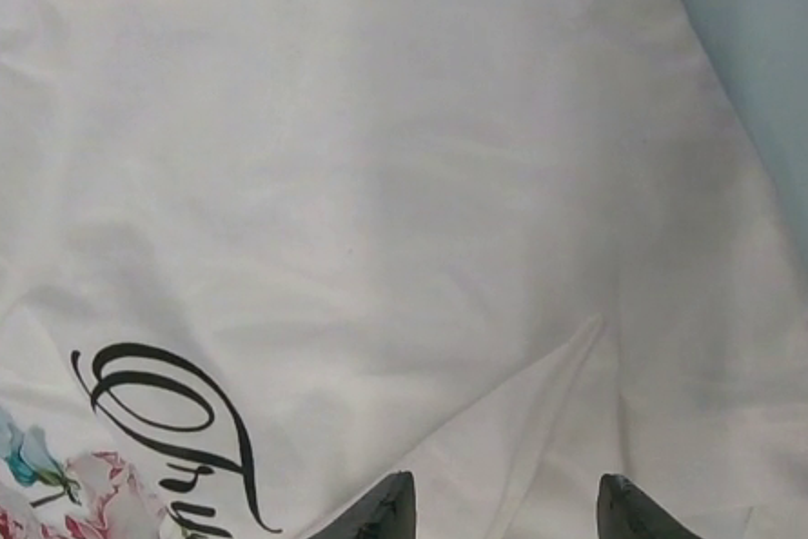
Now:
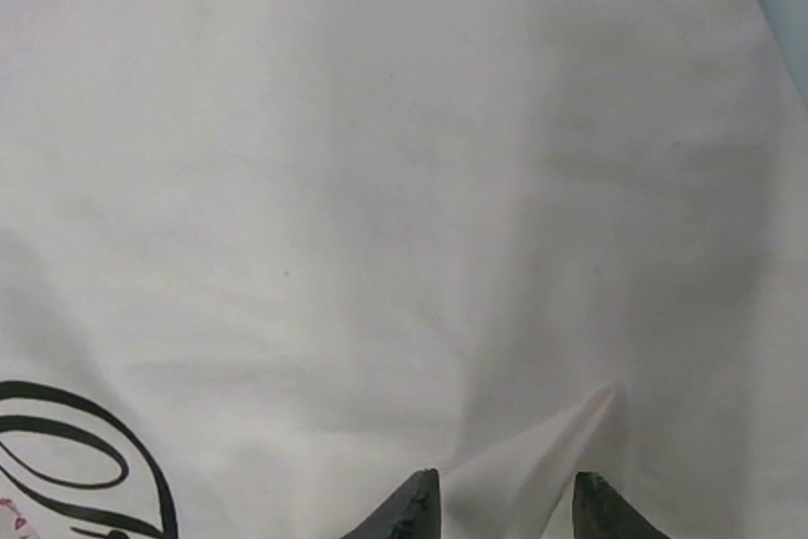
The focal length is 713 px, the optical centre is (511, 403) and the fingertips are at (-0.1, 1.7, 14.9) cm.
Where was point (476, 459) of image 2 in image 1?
[495, 390]
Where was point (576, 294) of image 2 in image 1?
[569, 255]
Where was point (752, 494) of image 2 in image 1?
[707, 403]
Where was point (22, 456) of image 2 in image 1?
[130, 405]
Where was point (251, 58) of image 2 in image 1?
[328, 86]
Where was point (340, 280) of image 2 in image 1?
[391, 254]
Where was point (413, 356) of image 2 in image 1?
[447, 311]
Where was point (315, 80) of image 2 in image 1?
[376, 102]
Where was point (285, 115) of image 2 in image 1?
[353, 129]
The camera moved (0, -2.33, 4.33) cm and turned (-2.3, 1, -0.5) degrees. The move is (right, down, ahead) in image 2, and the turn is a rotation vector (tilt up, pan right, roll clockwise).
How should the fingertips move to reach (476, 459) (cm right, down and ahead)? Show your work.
Same point in image 1: (495, 390)
Lens distortion: small
Without the rotation = (495, 390) rotated by (2.3, -1, 0.5) degrees = (483, 361)
Parallax in y = 361 - 459 = -98 px
Pixels from centre = 361 - 403 = -42 px
Depth = (focal length × move down - pixels from centre × move ahead) / parallax = (713 × (-2.33) - (-42) × 4.33) / (-98) = (-1661.29 - (-181.86)) / (-98) = -1479.43 / (-98) = 15.1 cm
Right of the camera = (x - centre x) × depth / focal length = (476 - 511) × 15.1 / 713 = -0.7 cm
Down from the camera = (y - centre y) × depth / focal length = (459 - 403) × 15.1 / 713 = 1.2 cm
Offset = (right, down, depth) - fingertips = (-0.7, 1.2, 15.1) - (-0.1, 1.7, 14.9) = (-0.6, -0.5, 0.2) cm
Between the fingers? yes
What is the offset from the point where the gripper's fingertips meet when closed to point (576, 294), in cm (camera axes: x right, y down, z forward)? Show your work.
Same point in image 1: (569, 255)
Lens distortion: small
Without the rotation = (569, 255) rotated by (2.3, -1, 0.5) degrees = (558, 226)
Parallax in y = 226 - 294 = -68 px
Pixels from centre = 226 - 403 = -177 px
Depth = (focal length × move down - pixels from centre × move ahead) / parallax = (713 × (-2.33) - (-177) × 4.33) / (-68) = (-1661.29 - (-766.41)) / (-68) = -894.88 / (-68) = 13.2 cm
Right of the camera = (x - centre x) × depth / focal length = (576 - 511) × 13.2 / 713 = 1.2 cm
Down from the camera = (y - centre y) × depth / focal length = (294 - 403) × 13.2 / 713 = -2.0 cm
Offset = (right, down, depth) - fingertips = (1.2, -2.0, 13.2) - (-0.1, 1.7, 14.9) = (1.3, -3.7, -1.7) cm
Between the fingers? no
